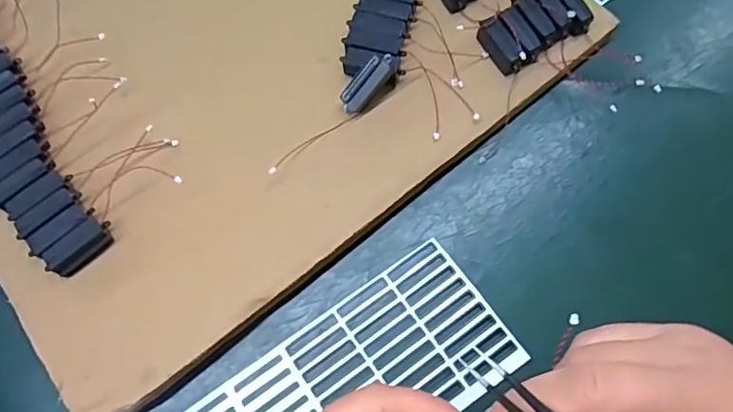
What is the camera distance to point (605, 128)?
0.271 metres

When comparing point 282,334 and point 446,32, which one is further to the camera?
point 446,32

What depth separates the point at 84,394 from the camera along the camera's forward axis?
0.228 m

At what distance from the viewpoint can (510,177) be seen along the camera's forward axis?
0.875ft

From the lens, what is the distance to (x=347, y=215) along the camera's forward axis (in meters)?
0.251

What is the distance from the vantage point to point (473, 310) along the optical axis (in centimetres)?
24.5

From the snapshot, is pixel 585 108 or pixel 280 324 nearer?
pixel 280 324

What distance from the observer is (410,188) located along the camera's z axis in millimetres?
256

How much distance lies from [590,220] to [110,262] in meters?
0.222

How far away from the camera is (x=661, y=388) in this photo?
0.161 metres

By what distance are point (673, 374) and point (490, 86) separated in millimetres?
154

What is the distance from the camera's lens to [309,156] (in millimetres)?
263

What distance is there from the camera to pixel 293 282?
243 millimetres

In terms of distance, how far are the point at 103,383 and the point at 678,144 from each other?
283 millimetres

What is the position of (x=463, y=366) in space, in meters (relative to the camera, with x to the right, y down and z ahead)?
(0.042, 0.070, 0.238)

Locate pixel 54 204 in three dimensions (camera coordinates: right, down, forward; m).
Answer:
(-0.142, -0.001, 0.249)

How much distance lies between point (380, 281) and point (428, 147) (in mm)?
67

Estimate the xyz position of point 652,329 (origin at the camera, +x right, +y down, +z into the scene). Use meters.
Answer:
(0.099, 0.043, 0.191)

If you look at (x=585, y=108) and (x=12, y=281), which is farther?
(x=585, y=108)

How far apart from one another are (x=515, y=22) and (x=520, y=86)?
0.031 m

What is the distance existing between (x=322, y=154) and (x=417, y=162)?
0.046 m
